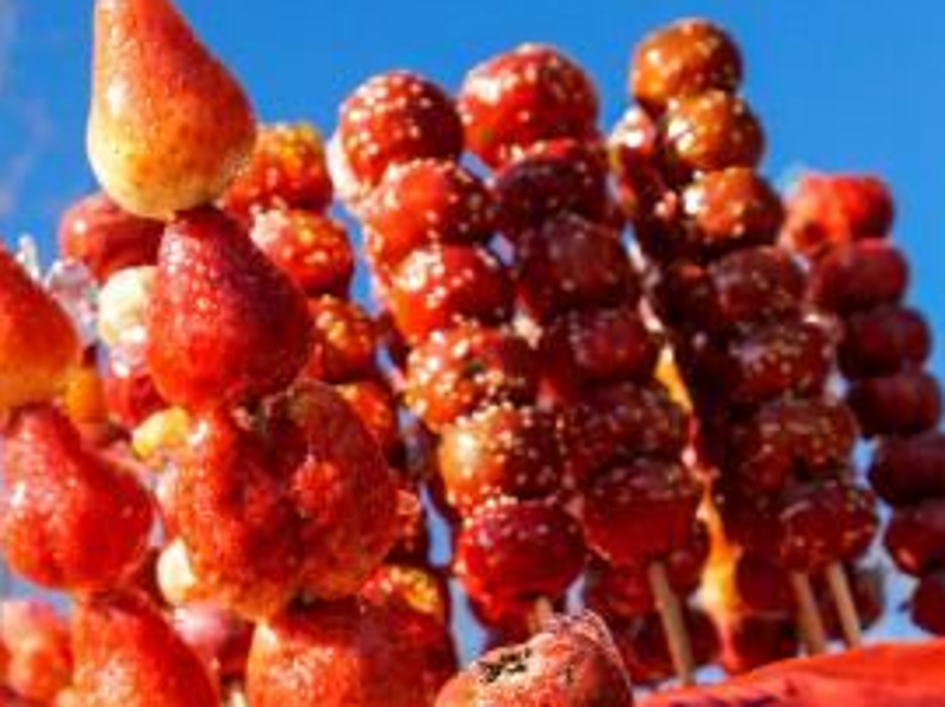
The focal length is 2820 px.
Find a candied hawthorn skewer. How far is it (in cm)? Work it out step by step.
Pixel: (589, 327)
Opposite edges: (519, 47), (687, 684)
Span in pixels = sqrt((687 - 519)**2 + (684 - 47)**2) = 659 px
Real span ~ 15.4 cm
Distance = focal length * real span / span in pixels = 2820 * 15.4 / 659 = 65.9 cm
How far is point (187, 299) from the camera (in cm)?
52.6
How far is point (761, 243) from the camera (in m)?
0.699
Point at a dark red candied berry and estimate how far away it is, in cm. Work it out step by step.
Pixel: (526, 103)
Opposite edges: (463, 117), (593, 85)
Span in pixels = sqrt((593 - 463)**2 + (117 - 85)**2) = 134 px
Real span ~ 3.3 cm
Distance = focal length * real span / span in pixels = 2820 * 3.3 / 134 = 69.4 cm
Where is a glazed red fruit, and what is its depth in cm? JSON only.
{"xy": [162, 106], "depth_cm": 53.6}
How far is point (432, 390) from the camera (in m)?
0.622
